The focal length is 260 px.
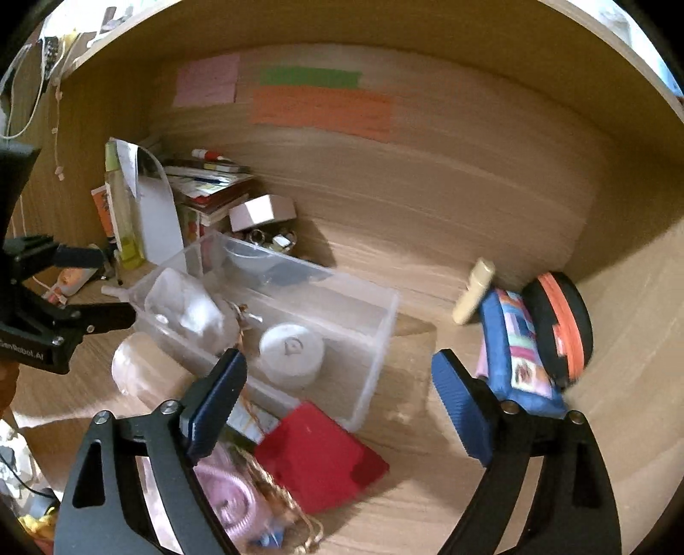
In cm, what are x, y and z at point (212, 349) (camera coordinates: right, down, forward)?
(-12.4, 6.6, 23.3)

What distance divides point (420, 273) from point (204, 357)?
0.318 m

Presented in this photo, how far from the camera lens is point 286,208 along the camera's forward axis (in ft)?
1.198

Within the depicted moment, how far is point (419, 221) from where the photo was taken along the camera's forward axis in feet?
1.138

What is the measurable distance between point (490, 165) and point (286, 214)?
28.8cm

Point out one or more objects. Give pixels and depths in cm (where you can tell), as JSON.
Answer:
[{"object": "red case", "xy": [321, 457], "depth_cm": 14.5}, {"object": "clear box", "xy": [376, 337]}]

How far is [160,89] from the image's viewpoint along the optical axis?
1.023 feet

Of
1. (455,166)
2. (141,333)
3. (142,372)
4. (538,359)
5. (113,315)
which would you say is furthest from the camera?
(455,166)

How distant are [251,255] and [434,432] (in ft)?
0.968

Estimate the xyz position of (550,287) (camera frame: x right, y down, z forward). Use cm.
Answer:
(26.2, 0.5, 24.9)

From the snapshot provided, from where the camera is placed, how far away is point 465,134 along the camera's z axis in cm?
26.2

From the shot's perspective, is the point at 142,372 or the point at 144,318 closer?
the point at 142,372

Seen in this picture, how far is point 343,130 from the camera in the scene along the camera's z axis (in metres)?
0.306

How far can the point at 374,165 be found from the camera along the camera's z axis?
1.061 feet

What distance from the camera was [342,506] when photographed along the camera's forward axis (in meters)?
0.160

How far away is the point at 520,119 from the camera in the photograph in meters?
0.222

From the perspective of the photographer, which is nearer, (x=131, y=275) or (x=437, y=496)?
(x=437, y=496)

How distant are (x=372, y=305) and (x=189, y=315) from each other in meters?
0.198
